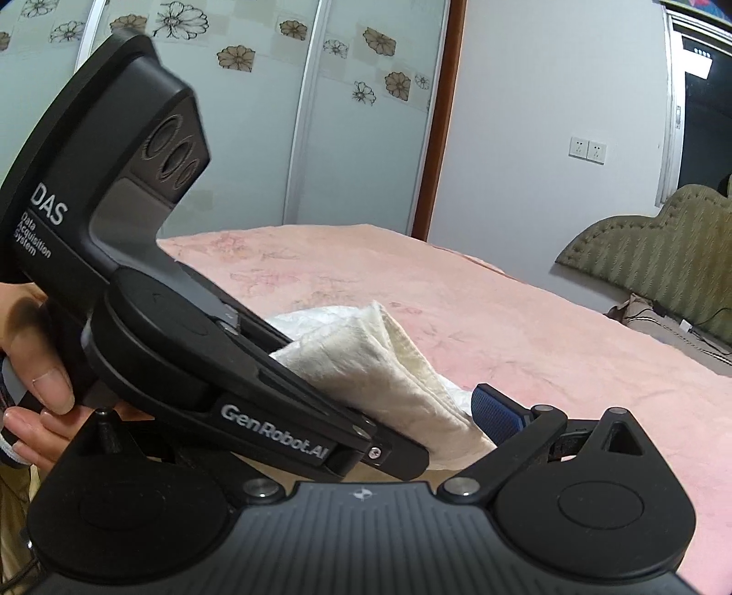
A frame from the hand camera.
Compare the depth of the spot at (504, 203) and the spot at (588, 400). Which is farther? Looks like the spot at (504, 203).
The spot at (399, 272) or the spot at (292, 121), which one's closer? Going with the spot at (399, 272).
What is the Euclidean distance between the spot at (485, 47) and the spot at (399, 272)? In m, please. My estimate is 1.52 m.
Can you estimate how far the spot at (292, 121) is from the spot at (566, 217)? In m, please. It comes to 1.19 m.
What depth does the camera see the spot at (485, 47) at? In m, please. Roughly 1.31 m from the viewpoint.
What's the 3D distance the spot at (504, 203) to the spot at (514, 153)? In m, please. About 0.26 m.
